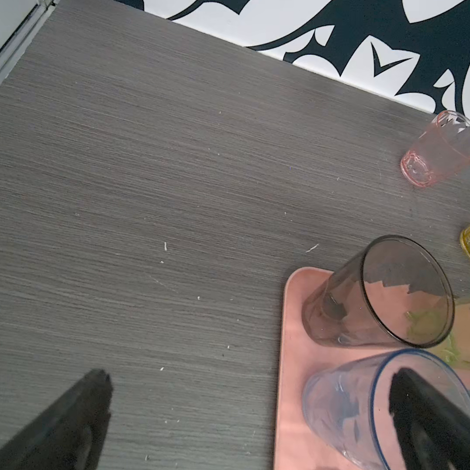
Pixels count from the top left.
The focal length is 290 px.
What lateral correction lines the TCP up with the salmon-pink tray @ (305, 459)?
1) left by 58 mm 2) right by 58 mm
2)
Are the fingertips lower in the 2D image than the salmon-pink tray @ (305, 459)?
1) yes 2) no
2)
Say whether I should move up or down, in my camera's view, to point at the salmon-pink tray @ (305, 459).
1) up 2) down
2)
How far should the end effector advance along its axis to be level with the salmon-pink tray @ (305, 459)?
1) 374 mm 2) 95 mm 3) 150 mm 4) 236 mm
2)
